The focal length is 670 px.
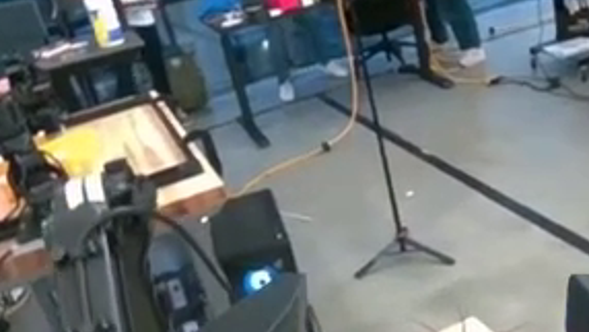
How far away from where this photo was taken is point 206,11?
4.85 metres

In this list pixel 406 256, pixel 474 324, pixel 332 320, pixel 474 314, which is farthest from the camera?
pixel 406 256

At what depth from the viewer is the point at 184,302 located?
219.0 cm

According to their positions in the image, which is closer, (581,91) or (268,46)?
(581,91)

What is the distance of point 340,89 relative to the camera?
535.1 centimetres

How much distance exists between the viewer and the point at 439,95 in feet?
15.53

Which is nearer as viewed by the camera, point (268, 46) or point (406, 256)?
point (406, 256)

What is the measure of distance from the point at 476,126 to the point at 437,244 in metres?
1.37

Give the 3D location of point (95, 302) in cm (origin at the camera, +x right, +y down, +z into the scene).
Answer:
(-13.9, 9.7, 49.7)

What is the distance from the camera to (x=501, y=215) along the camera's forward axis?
2.97m

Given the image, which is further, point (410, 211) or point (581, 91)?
point (581, 91)

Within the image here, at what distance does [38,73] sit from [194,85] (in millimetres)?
2492

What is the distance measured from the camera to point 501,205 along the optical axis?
305.0 cm

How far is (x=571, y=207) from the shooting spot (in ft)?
9.38

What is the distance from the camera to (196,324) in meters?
2.19

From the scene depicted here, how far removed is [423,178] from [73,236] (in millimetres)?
3127

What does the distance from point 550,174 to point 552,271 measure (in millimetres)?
859

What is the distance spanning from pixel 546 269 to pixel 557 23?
9.525 ft

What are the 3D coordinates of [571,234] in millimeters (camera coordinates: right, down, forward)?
(1160, 283, 2667)

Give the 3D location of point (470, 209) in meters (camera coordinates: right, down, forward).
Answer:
(0.842, 0.205, 3.109)

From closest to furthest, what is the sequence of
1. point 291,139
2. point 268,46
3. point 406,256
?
point 406,256
point 291,139
point 268,46

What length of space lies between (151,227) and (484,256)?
2308 millimetres

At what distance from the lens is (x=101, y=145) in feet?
7.52
